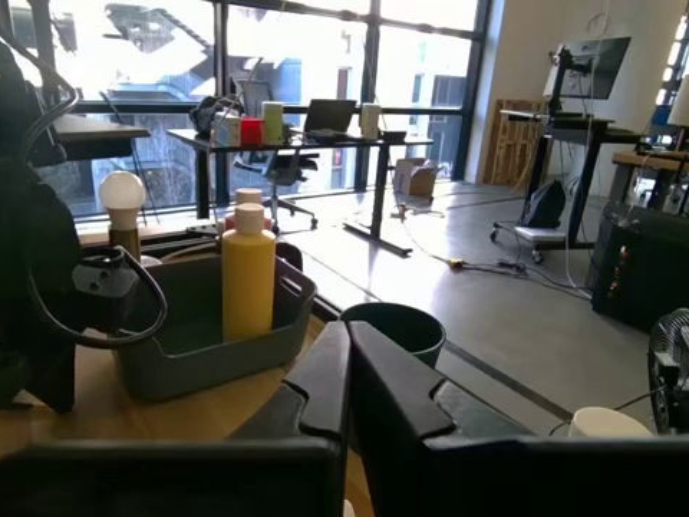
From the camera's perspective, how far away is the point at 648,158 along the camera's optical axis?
2581mm

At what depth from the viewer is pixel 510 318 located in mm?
2542

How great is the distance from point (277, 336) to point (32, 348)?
208mm

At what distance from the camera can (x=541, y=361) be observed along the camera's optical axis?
2.158 metres

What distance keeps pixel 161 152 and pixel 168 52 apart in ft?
2.348

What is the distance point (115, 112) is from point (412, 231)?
7.845ft

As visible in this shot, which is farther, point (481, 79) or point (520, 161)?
point (520, 161)

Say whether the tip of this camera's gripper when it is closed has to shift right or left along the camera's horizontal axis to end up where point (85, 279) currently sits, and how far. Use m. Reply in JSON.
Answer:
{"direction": "left", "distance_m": 0.198}

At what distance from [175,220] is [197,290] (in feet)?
9.986

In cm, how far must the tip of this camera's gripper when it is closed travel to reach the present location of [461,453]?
6.1

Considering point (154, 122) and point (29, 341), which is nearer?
point (29, 341)

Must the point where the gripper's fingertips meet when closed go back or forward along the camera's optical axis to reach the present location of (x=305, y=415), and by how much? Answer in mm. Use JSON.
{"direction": "back", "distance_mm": 47}

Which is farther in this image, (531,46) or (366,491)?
(531,46)

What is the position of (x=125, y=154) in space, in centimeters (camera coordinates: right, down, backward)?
(-53.5, -25.4, -109.5)

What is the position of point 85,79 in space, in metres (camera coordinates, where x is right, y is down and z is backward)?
(-1.752, -1.209, -2.998)

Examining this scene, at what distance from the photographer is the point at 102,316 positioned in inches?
13.13

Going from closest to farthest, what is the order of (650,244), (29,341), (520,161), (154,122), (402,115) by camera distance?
1. (29,341)
2. (650,244)
3. (154,122)
4. (402,115)
5. (520,161)

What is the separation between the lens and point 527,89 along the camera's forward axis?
5.429m

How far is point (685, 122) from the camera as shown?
8.142 feet

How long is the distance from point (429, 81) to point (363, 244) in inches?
94.27

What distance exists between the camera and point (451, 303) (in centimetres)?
262.1

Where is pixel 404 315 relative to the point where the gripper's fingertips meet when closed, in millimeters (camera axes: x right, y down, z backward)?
(46, 29, -279)

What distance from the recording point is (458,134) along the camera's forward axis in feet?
17.764

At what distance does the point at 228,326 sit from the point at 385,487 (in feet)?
1.294

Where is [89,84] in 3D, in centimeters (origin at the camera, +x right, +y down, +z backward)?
(-173.5, -118.8, -302.2)

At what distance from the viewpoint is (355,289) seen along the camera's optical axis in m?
2.670

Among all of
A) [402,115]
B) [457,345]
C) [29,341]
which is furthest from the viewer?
[402,115]
